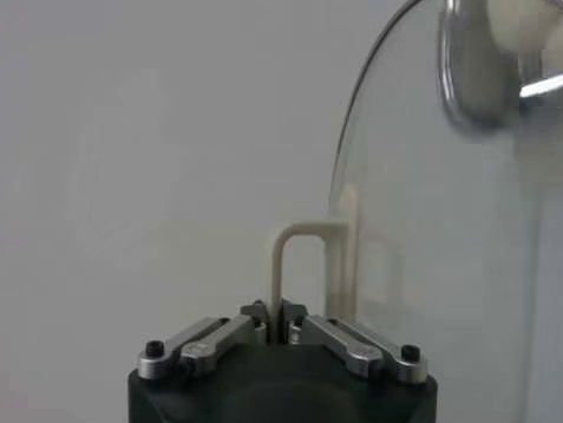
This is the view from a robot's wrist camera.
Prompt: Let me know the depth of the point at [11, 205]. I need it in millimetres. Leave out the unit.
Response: 586

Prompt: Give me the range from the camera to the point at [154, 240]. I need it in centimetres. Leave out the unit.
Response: 56.5

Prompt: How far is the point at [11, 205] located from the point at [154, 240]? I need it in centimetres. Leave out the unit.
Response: 24.7

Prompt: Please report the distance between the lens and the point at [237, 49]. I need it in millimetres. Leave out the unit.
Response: 570

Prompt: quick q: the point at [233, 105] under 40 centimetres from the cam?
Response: No.

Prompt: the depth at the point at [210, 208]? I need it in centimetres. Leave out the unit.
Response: 56.3

